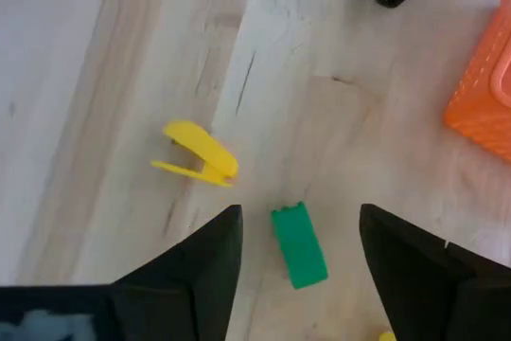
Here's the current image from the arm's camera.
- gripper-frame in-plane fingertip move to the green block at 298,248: left 0.002 meters, then down 0.028 meters
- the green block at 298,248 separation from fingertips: 0.037 meters
